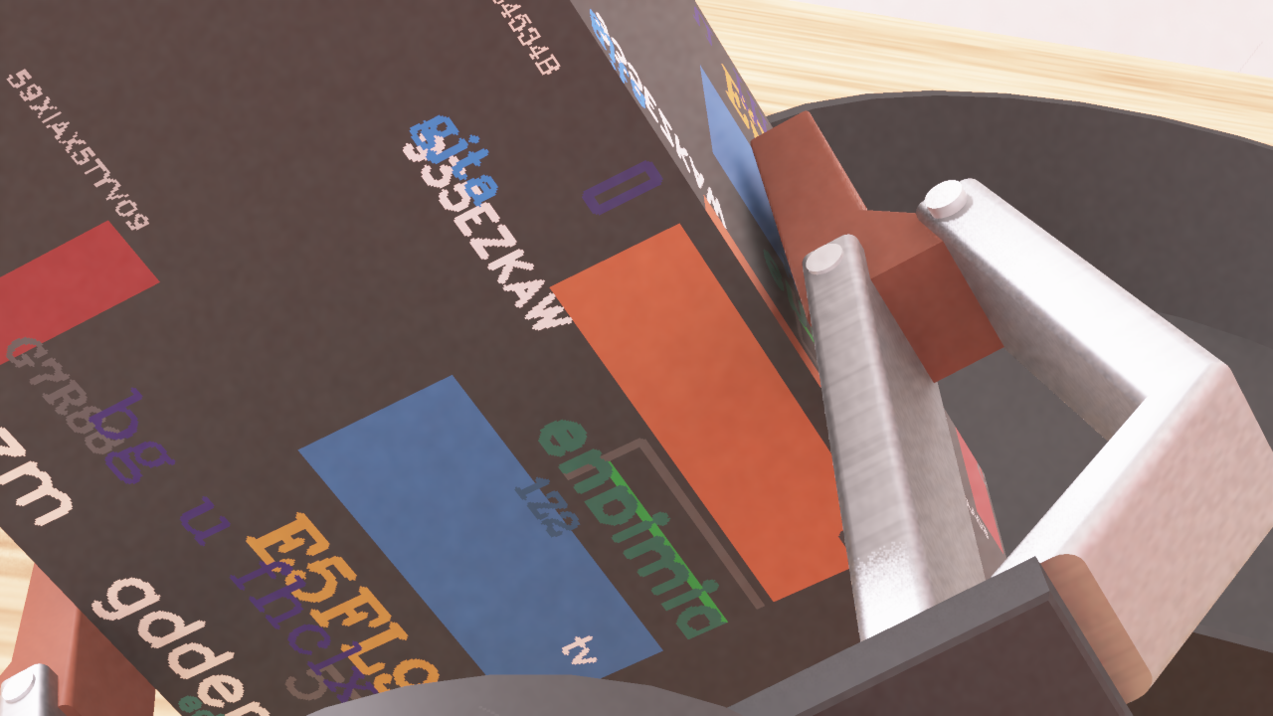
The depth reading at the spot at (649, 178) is twenty-seven centimetres.
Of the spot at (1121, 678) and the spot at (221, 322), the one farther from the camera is the spot at (221, 322).
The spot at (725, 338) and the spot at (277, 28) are six centimetres apart.
